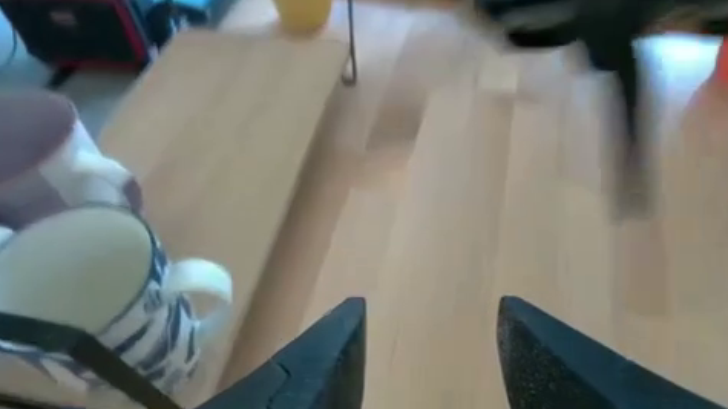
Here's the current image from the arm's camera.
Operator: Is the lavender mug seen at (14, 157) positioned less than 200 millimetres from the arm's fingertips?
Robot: No.
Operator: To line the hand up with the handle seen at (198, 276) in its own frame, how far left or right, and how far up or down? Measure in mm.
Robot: Left by 105 millimetres / down by 53 millimetres.
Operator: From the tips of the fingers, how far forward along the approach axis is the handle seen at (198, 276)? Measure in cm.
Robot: 13.0 centimetres.
